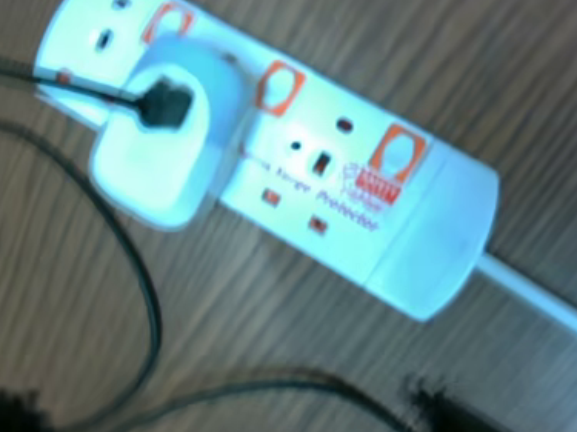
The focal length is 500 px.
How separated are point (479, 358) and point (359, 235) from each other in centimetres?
8.2

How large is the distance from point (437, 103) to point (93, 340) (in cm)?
20.8

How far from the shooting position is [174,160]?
179 mm

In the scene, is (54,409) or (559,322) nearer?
(559,322)

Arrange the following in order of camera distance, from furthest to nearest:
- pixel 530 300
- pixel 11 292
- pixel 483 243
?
pixel 11 292
pixel 530 300
pixel 483 243

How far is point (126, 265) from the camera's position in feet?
0.827

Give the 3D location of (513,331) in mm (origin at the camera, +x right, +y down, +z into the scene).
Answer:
(96, 50, 225)

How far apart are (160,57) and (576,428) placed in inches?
9.10

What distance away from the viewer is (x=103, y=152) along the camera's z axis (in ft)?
0.621

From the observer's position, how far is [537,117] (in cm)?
21.4

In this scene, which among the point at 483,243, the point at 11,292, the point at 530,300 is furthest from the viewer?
the point at 11,292

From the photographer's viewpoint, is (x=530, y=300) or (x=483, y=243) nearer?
(x=483, y=243)

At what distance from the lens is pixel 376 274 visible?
209 millimetres

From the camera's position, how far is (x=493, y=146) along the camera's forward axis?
21.8 cm

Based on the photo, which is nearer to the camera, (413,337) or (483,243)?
(483,243)

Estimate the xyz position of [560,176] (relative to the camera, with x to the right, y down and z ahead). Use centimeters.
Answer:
(10.9, -1.6, 21.5)

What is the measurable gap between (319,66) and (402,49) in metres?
0.035

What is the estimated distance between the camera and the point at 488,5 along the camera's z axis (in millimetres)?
212

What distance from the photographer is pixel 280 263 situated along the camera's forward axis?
23.9 centimetres

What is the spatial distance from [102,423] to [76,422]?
17 millimetres

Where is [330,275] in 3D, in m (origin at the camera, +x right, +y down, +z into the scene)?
(0.019, 0.028, 0.235)

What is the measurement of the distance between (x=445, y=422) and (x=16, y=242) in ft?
0.817

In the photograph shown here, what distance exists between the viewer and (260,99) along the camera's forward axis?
205 millimetres
